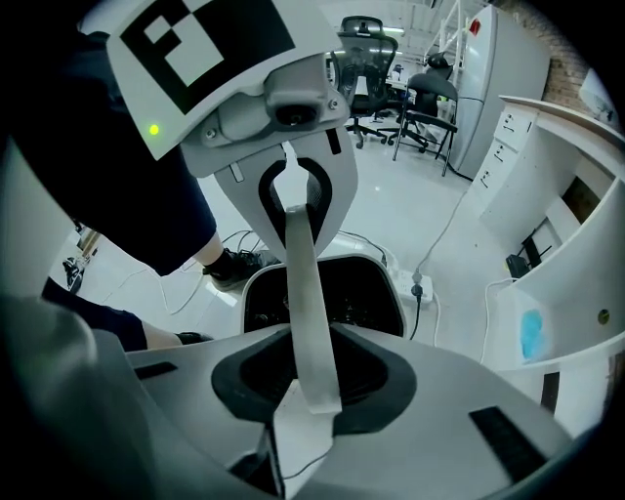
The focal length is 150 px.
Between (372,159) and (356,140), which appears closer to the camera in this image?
(372,159)

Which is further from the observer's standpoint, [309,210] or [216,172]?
[309,210]

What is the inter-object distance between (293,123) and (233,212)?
34.33 inches

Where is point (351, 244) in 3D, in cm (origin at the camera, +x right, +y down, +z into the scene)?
(13.5, -2.5, 56.6)

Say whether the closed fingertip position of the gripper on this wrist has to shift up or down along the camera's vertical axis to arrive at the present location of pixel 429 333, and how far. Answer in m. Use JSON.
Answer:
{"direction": "down", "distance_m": 0.205}

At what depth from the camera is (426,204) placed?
69.5 centimetres

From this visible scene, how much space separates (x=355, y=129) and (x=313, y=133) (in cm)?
160.5

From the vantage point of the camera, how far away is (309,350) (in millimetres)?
81

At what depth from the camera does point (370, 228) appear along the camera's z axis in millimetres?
617

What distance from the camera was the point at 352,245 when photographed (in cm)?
56.2

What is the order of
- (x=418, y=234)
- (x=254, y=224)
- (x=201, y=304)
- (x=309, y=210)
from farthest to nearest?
(x=418, y=234)
(x=201, y=304)
(x=309, y=210)
(x=254, y=224)

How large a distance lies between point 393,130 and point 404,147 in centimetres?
29.3

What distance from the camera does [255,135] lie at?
0.064 meters

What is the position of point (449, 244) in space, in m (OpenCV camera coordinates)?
(0.608, -0.030, 0.537)

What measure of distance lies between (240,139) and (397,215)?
744 mm

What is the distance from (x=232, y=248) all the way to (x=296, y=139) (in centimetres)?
66.8

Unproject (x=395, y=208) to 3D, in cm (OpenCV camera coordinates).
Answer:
(39.9, -21.7, 68.3)

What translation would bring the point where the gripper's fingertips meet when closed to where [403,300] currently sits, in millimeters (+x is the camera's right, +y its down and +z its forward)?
(294, 109, 324)

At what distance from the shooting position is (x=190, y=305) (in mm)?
448

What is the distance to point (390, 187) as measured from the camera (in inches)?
31.33

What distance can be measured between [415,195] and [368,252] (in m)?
0.550

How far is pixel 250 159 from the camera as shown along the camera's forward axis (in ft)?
0.249

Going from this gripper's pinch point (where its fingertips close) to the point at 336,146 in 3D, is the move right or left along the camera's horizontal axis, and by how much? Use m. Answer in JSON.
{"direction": "right", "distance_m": 0.019}

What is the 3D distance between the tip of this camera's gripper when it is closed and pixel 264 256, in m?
0.447

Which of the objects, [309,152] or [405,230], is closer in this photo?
[309,152]

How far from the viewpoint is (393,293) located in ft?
0.791

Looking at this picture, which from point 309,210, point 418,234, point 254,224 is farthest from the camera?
point 418,234
